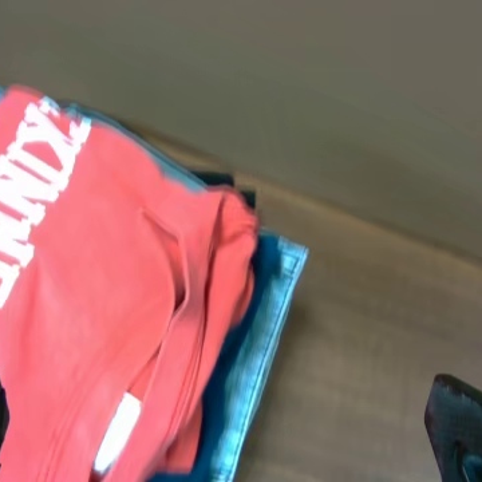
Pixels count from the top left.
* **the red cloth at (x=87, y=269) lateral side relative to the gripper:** left
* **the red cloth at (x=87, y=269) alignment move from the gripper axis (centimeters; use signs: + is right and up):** -6.9, -4.2
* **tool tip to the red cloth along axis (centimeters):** 12.8
